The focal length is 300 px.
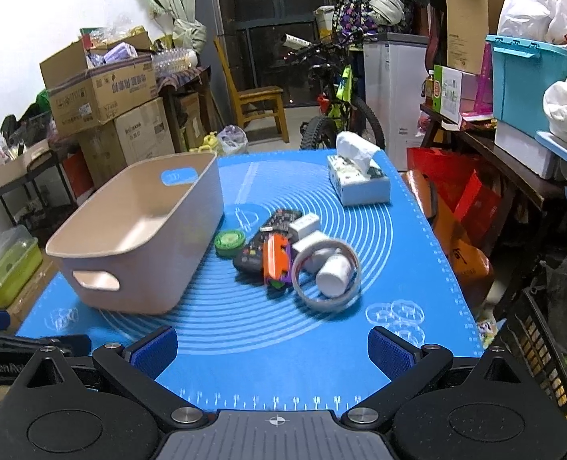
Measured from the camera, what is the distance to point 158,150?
4.351 ft

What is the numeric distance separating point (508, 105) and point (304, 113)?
103.30 inches

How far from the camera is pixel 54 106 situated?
878 mm

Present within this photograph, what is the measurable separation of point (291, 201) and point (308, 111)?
112.71 inches

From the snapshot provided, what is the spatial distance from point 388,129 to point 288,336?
5.144 ft

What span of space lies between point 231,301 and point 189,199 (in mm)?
146

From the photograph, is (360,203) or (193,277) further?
(360,203)

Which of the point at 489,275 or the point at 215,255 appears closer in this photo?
the point at 215,255

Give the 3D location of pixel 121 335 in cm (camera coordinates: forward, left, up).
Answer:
(33.4, 21.4, -13.5)

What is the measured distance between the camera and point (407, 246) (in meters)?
0.42

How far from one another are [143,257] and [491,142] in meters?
1.04

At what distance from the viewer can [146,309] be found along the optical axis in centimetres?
34.7

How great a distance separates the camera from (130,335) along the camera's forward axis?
334 mm

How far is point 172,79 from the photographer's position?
1.30m

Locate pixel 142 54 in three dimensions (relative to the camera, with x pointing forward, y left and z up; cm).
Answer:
(115.6, 67.3, 88.2)

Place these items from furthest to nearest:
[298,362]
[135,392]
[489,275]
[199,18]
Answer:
[199,18]
[489,275]
[298,362]
[135,392]

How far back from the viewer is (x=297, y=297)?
36.7cm

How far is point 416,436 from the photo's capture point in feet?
0.14

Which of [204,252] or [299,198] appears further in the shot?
[299,198]

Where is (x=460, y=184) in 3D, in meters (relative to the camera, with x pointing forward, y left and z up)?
(1.069, -0.730, 0.204)

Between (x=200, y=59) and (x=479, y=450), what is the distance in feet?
7.81

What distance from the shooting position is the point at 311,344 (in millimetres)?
305

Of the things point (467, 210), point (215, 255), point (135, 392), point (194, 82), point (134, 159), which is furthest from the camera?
point (194, 82)
